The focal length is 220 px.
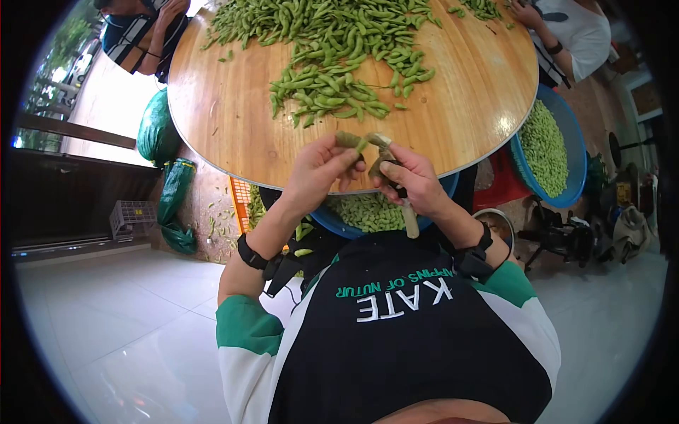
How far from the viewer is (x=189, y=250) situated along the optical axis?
1144mm

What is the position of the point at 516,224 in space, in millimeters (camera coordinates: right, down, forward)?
(1073, 122, 1028)

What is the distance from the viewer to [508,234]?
3.199 ft

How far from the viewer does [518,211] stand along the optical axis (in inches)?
40.83

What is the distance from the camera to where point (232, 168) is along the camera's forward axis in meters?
0.393

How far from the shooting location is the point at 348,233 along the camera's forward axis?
1.628 feet

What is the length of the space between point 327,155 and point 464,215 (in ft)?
0.719

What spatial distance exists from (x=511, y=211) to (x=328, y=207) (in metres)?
1.162

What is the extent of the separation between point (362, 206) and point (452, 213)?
0.869ft

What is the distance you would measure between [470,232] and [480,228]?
25 mm

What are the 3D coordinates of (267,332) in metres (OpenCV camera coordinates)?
(-0.096, 0.164, 0.231)

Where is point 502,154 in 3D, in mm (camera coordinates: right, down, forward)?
(567, -180, 607)

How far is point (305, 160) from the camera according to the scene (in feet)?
0.846

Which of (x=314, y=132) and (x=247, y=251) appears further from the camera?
(x=314, y=132)

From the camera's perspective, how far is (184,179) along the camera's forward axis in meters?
1.219

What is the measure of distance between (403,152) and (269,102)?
288 mm

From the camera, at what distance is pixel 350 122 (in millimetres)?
370

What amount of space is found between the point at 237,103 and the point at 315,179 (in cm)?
30.5

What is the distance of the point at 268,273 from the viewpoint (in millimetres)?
300
